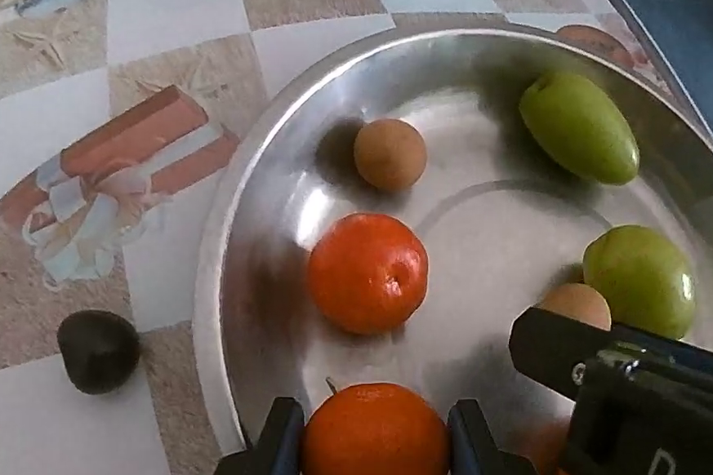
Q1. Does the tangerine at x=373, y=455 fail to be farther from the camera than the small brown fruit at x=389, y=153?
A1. yes

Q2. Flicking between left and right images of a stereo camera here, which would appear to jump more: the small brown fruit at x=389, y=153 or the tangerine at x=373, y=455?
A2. the tangerine

